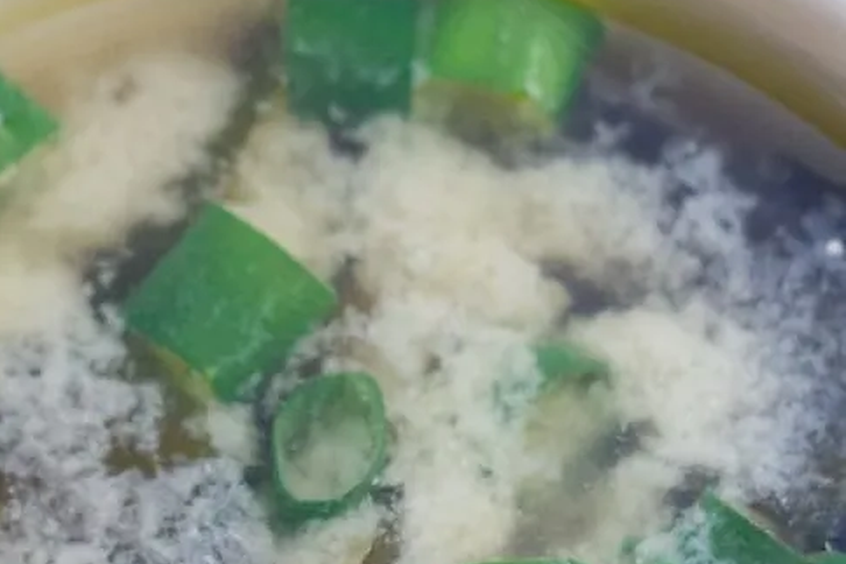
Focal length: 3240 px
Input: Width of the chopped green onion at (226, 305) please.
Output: roughly 12 millimeters
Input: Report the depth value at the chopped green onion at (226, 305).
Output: roughly 215 millimeters
